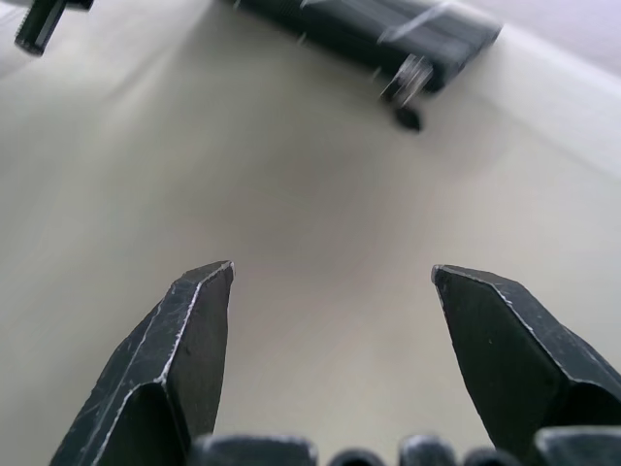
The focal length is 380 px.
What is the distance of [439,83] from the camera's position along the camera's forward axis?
0.202 m

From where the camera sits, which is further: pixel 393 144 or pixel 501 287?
pixel 393 144

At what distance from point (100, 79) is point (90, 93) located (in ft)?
0.045

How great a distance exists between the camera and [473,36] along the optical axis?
21.8 centimetres

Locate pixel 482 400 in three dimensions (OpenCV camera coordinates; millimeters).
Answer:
(35, 33, 75)

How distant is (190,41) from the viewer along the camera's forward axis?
274 millimetres

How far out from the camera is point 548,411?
0.198 feet

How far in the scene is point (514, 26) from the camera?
233 millimetres

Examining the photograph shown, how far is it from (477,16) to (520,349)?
247 millimetres

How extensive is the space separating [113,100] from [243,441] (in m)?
0.272

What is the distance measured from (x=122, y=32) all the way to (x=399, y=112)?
222mm

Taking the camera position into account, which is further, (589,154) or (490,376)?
(589,154)

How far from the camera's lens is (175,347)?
6.2 centimetres

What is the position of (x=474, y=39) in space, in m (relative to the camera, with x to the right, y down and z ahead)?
(0.097, -0.110, 0.216)

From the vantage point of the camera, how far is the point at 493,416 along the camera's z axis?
0.072m

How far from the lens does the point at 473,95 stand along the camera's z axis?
21.6 cm

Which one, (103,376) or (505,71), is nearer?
(103,376)

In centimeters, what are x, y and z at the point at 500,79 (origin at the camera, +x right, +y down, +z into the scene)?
(11.2, -8.9, 21.9)

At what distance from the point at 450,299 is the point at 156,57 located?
10.60 inches

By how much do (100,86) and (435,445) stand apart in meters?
0.302

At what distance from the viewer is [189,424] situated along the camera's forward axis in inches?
2.45
